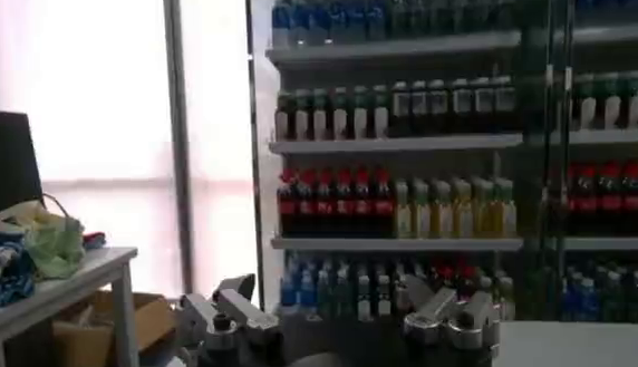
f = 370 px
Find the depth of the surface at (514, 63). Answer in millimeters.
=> 1335 mm
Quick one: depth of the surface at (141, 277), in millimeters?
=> 2194 mm
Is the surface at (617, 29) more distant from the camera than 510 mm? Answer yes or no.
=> yes
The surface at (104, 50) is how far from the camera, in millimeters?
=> 2046 mm
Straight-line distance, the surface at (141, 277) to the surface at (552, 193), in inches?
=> 84.8 in
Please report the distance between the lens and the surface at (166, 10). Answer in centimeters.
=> 193.9 cm
